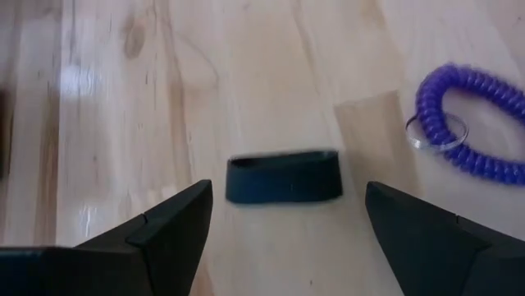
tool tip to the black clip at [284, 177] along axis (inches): 0.3
